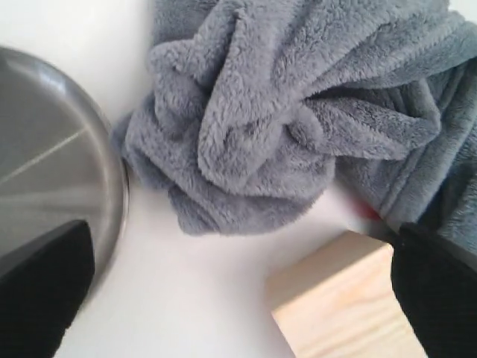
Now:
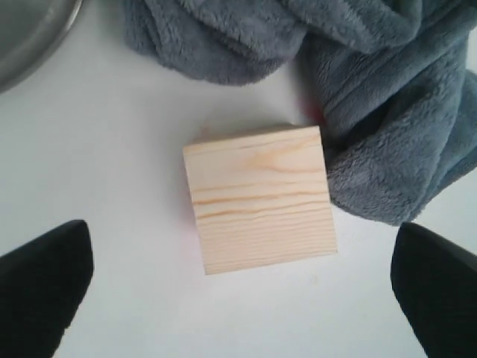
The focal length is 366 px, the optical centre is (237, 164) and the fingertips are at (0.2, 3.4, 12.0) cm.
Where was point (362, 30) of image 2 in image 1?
[390, 143]
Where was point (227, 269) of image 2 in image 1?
out of view
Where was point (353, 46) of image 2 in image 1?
[388, 158]
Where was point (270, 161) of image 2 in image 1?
[358, 294]
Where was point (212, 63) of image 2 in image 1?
[265, 219]
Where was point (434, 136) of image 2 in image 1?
out of view
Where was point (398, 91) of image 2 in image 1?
[446, 176]
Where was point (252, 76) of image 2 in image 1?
[301, 210]
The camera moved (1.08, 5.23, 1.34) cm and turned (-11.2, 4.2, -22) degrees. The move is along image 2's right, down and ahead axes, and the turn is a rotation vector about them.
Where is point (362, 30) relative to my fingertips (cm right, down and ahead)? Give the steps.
Match in image 1: (390, 143)
Lens distortion: small
Without the rotation = (390, 143) rotated by (11.2, -4.2, 22) degrees = (372, 127)
Shift in y = 127 - 30 = 97 px
Pixels from centre = 127 - 164 = -37 px
Depth = (focal length * move down - pixels from centre * move ahead) / shift = (366 * 5.23 - (-37) * 1.34) / 97 = (1914.18 - (-49.58)) / 97 = 1963.76 / 97 = 20.2 cm
Right of the camera = (x - centre x) * depth / focal length = (362 - 237) * 20.2 / 366 = 6.9 cm
Down from the camera = (y - centre y) * depth / focal length = (30 - 164) * 20.2 / 366 = -7.4 cm
Offset = (right, down, depth) - fingertips = (6.9, -7.4, 20.2) - (0.2, 3.4, 12.0) = (6.7, -10.8, 8.2) cm
Between the fingers? no
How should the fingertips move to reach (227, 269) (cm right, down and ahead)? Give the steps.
Match in image 1: out of view, so can't triangulate
Depth ≈ 21.0 cm
Right of the camera = (x - centre x) * depth / focal length = (227 - 237) * 21.0 / 366 = -0.6 cm
Down from the camera = (y - centre y) * depth / focal length = (269 - 164) * 21.0 / 366 = 6.0 cm
Offset = (right, down, depth) - fingertips = (-0.6, 6.0, 21.0) - (0.2, 3.4, 12.0) = (-0.8, 2.6, 9.0) cm
Between the fingers? no
